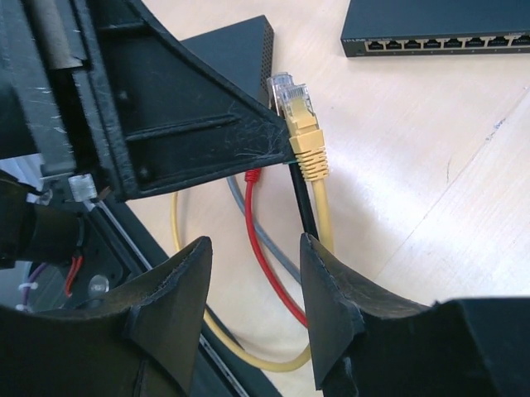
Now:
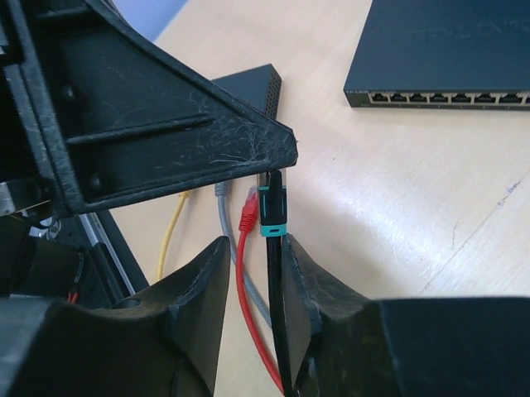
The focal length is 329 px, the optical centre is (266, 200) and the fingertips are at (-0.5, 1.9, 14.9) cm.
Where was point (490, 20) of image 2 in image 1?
out of view
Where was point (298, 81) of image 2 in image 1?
[292, 31]
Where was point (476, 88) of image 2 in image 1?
[468, 32]
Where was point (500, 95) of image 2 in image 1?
[489, 38]
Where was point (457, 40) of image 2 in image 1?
out of view
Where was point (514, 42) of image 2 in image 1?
out of view
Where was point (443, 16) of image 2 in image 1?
out of view
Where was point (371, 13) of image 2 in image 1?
out of view
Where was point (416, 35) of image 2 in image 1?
out of view
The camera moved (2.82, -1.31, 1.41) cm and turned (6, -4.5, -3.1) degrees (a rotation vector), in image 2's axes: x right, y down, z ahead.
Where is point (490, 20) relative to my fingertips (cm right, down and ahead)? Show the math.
Match in image 1: out of view, so can't triangulate
Estimated depth ≈ 22.8 cm
Right of the camera ≈ 15.8 cm
Down from the camera ≈ -12.7 cm
From the fingertips = (right, down, depth) - fingertips = (15.8, -12.7, 22.8) - (-0.5, 1.9, 14.9) = (16.3, -14.6, 7.9) cm
Between the fingers? no
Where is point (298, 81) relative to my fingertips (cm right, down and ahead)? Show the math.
Match in image 1: (292, 31)
Lens distortion: small
Corrected for the turn = (292, 31) rotated by (-6, 4.5, 3.1) degrees = (324, 73)
Disparity in x = 324 - 298 = 26 px
Pixels from centre = 324 - 266 = 58 px
Depth = (focal length · move right - pixels from centre · move ahead) / disparity = (329 · 2.82 - 58 · 1.41) / 26 = (927.78 - 81.78) / 26 = 846 / 26 = 32.5 cm
Right of the camera = (x - centre x) · depth / focal length = (298 - 266) · 32.5 / 329 = 3.2 cm
Down from the camera = (y - centre y) · depth / focal length = (81 - 200) · 32.5 / 329 = -11.8 cm
From the fingertips = (right, down, depth) - fingertips = (3.2, -11.8, 32.5) - (-0.5, 1.9, 14.9) = (3.7, -13.7, 17.6) cm
Between the fingers? no
